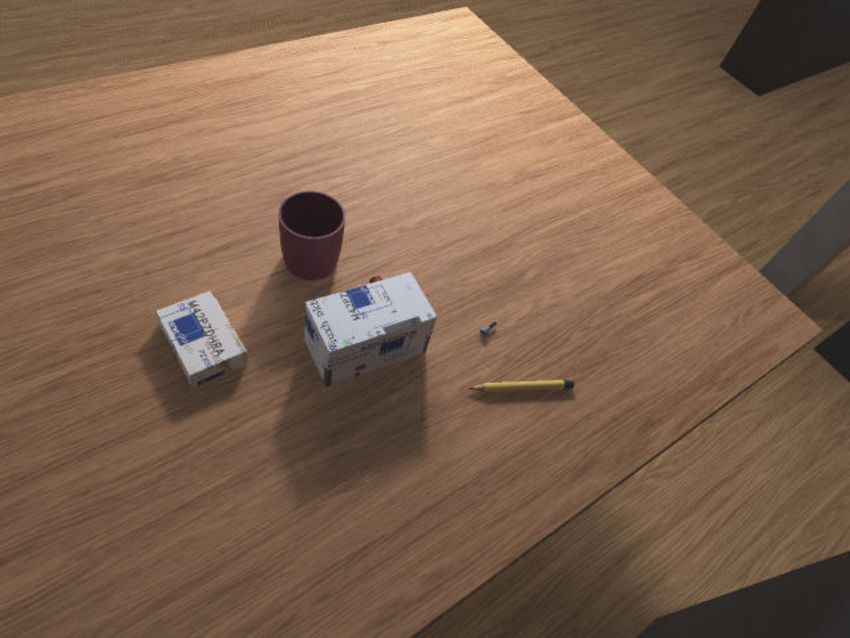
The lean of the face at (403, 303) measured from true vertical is 90 degrees.
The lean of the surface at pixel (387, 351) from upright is 0 degrees.
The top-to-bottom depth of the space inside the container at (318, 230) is 6.8 cm.
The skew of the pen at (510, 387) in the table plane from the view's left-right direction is 8 degrees.
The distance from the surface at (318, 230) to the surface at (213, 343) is 18.4 cm.
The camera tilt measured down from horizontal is 54 degrees.
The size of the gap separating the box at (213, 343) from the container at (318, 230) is 8.5 cm.
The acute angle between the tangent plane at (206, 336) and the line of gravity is 90 degrees.
